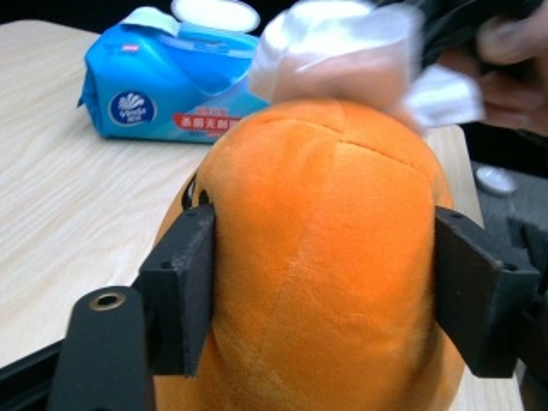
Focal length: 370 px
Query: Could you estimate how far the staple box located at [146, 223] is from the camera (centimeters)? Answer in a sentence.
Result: I can't answer that: there isn't a staple box in the photo.
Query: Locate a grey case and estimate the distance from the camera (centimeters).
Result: I can't answer that: there isn't a grey case in the photo.
